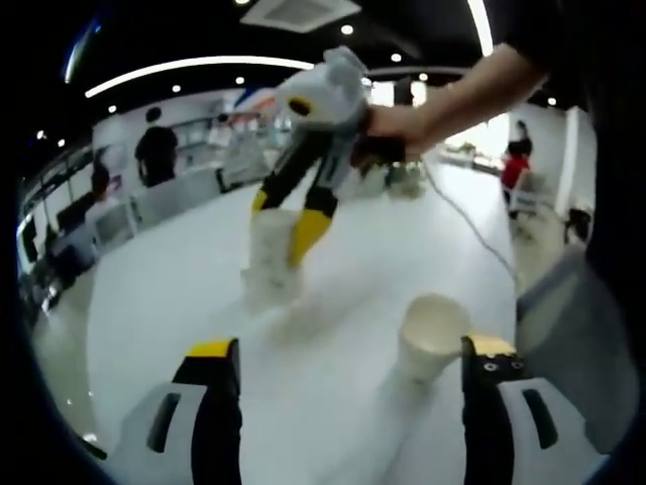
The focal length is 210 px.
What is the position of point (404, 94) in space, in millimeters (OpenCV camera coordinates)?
(618, -1627, 1780)

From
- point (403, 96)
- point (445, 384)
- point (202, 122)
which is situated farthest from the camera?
point (202, 122)

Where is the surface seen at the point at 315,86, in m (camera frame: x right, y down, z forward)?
(-0.025, -0.136, 0.141)

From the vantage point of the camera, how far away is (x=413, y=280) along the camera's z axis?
393mm

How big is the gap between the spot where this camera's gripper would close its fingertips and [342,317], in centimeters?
20.5

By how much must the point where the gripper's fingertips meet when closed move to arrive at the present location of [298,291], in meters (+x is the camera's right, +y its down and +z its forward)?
(-0.049, -0.004, 0.100)

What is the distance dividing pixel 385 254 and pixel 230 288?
1.107 feet

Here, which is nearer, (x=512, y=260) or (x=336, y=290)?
(x=336, y=290)

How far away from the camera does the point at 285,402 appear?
0.658 ft

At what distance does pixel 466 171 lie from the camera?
60.20 inches

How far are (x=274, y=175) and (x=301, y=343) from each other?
225mm

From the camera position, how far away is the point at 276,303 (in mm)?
217

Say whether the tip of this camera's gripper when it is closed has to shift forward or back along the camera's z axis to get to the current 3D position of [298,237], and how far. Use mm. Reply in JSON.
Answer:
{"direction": "forward", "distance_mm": 73}

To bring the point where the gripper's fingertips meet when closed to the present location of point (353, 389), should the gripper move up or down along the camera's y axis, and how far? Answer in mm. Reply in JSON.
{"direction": "down", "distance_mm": 120}

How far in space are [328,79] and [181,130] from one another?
5.12 meters

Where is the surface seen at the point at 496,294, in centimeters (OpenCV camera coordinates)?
(29.5, 9.0, 33.9)

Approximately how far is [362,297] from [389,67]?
17.829 ft

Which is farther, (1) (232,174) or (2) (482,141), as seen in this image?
(2) (482,141)

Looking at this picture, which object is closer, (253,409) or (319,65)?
(319,65)

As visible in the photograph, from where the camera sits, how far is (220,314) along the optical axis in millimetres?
316

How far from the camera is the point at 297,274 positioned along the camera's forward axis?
0.22 meters

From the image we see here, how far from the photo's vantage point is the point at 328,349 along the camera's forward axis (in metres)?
0.27

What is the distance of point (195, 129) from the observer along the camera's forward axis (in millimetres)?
3287

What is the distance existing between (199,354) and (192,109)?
536.1 cm

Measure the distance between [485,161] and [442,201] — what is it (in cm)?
293.5

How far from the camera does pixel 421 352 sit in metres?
0.17

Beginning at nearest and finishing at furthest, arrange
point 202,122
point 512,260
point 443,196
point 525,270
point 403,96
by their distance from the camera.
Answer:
point 512,260 < point 443,196 < point 525,270 < point 403,96 < point 202,122
